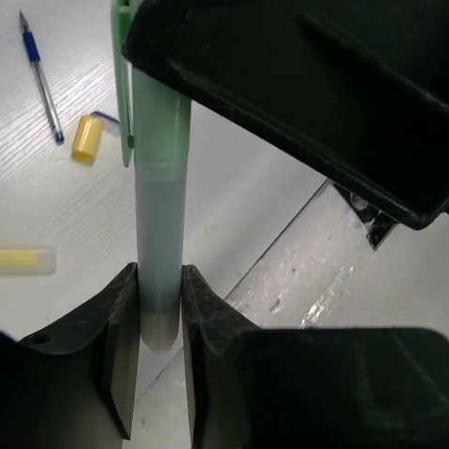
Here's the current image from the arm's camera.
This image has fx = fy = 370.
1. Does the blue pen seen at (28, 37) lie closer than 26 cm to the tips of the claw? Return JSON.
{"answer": false}
